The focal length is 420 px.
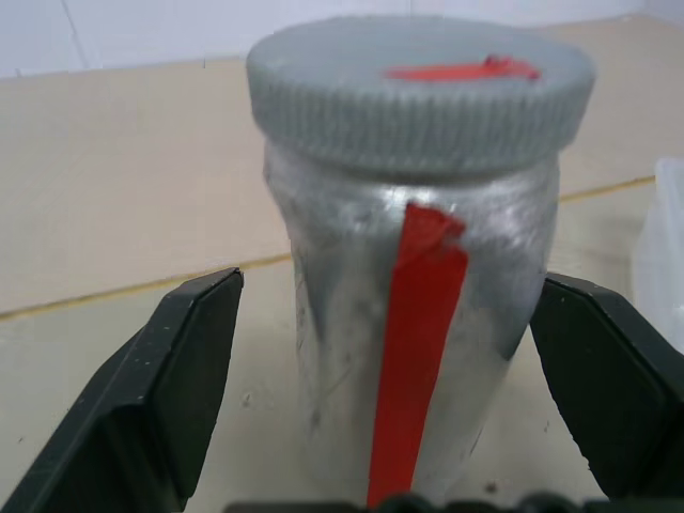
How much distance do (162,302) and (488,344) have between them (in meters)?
0.059

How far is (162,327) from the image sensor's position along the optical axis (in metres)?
0.068

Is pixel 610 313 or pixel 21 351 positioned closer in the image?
pixel 610 313

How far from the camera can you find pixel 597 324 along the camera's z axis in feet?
0.237

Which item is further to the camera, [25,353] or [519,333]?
[25,353]

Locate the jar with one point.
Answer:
(412, 300)

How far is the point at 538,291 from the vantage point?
6.9 cm

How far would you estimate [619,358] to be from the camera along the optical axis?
0.220ft

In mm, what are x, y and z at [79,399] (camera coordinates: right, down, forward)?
(-38, 20, 60)

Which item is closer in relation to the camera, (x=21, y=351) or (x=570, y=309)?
(x=570, y=309)

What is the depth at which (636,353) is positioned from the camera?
0.210ft

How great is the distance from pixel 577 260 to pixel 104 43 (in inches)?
20.70

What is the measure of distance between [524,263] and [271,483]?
0.266 feet

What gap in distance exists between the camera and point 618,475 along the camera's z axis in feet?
0.219

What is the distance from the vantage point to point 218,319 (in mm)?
83

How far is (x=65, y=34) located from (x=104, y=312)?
1.431 ft

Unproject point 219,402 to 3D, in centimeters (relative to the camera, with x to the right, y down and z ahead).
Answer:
(-2.4, 2.8, 8.2)

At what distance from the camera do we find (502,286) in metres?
0.064
